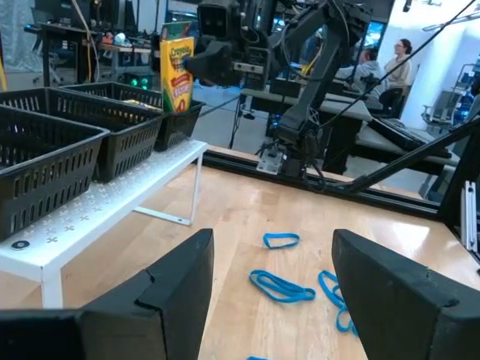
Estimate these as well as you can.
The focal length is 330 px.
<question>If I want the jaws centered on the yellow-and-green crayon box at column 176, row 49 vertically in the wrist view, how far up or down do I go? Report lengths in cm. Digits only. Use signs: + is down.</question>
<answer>-7.4</answer>
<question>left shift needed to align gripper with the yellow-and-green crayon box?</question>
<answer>yes</answer>
